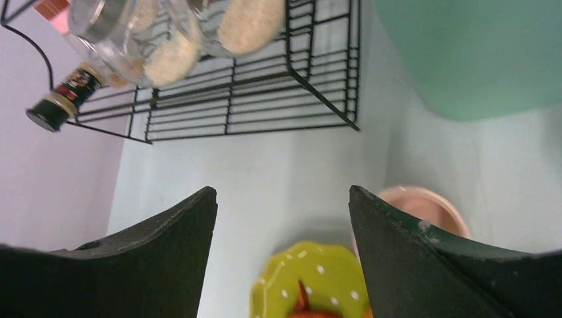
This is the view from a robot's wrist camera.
If I'm looking through this camera, how far away is the metal-rimmed lid at (94, 14)? Reply in plain English. Answer: The camera is separated from the metal-rimmed lid at (94, 14) by 237 mm.
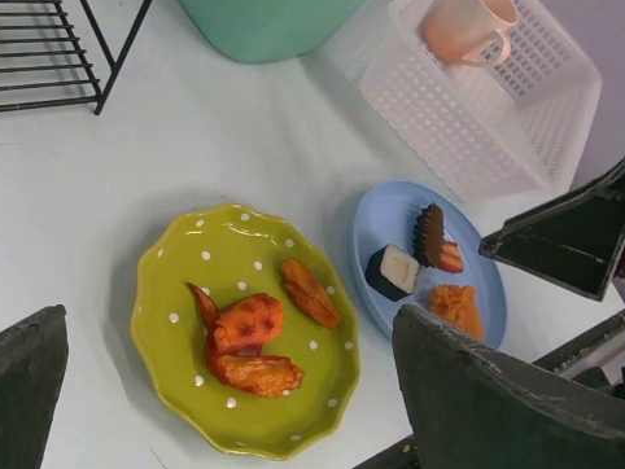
If I'm looking through this camera, how far away is the green plate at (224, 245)? Reply in plain English. Answer: The camera is separated from the green plate by 452 mm.
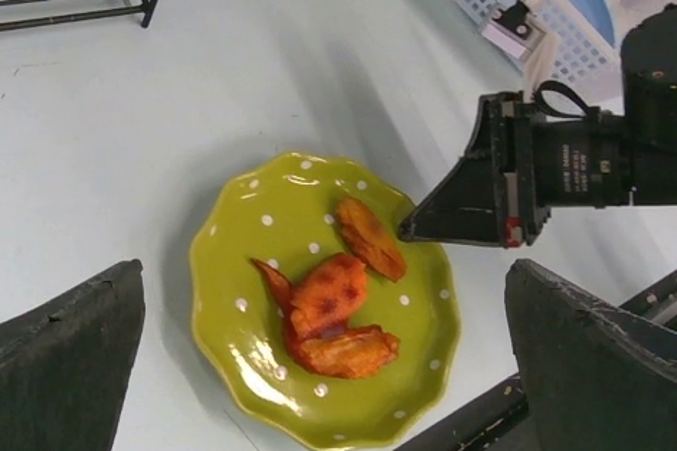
If I'm looking through this camera, how far away is the green plate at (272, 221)? Reply in plain English. Answer: The camera is separated from the green plate by 417 mm.
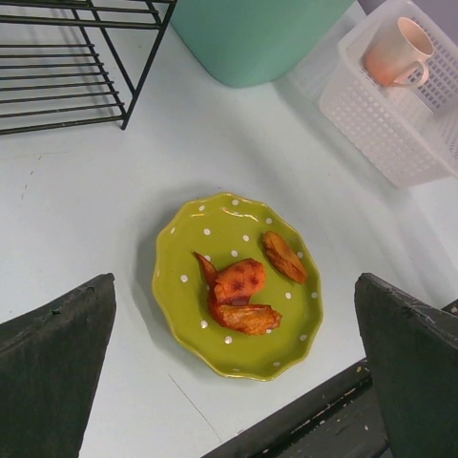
If I'm looking through this camera, how far away is the green plate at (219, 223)? Reply in plain English. Answer: The camera is separated from the green plate by 448 mm.
